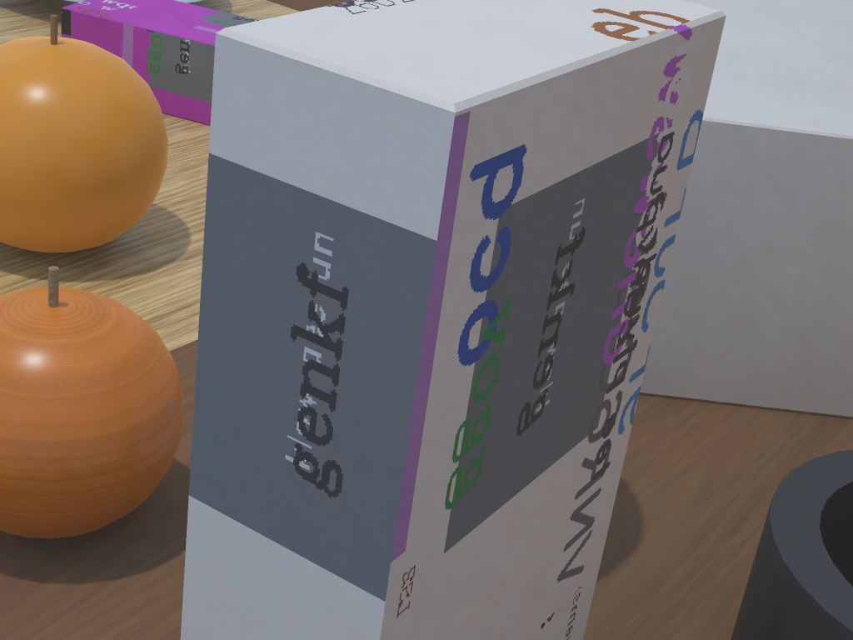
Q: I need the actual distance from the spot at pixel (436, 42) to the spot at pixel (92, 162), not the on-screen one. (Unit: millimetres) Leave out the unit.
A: 294
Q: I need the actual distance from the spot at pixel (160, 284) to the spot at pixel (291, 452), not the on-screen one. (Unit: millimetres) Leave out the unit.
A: 298
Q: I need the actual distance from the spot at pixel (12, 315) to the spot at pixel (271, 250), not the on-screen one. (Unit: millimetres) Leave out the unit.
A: 160
